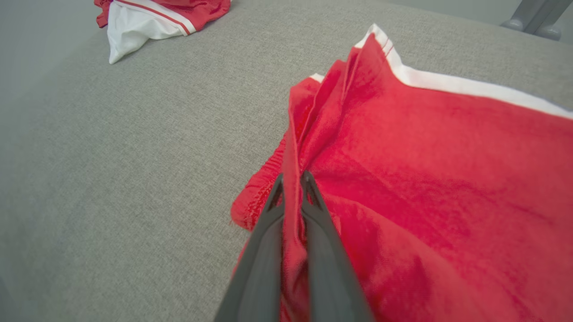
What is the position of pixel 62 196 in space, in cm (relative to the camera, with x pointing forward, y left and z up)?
(19.1, 20.1, -3.3)

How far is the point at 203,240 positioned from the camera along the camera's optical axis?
0.477 feet

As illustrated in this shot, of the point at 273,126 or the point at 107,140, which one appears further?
the point at 107,140

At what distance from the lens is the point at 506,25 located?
40.4 cm

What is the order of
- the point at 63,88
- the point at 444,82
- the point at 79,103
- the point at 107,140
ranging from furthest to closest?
the point at 63,88
the point at 79,103
the point at 107,140
the point at 444,82

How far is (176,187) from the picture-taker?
0.17 meters

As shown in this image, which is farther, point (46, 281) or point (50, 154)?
point (50, 154)

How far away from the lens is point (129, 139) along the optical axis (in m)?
0.20

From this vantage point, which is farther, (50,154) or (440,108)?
(50,154)

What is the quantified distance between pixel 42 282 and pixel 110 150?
11.8 cm

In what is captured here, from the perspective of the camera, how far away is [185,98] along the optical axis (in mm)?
210

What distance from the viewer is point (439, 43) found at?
0.20m

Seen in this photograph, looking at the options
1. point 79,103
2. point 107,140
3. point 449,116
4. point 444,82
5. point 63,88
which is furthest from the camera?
point 63,88

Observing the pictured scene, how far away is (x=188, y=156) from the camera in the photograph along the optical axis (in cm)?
17.8

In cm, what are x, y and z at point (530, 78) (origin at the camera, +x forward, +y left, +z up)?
(16.7, -19.8, 6.6)

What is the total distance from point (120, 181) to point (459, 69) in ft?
0.98

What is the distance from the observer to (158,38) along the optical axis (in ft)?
0.90

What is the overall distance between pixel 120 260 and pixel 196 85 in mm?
161

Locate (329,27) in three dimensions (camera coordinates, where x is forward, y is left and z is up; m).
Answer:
(0.235, -0.047, 0.142)

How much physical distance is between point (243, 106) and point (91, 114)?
0.576ft

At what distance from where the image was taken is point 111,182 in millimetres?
183

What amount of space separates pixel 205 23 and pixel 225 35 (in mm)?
47

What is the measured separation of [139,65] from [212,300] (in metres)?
0.27
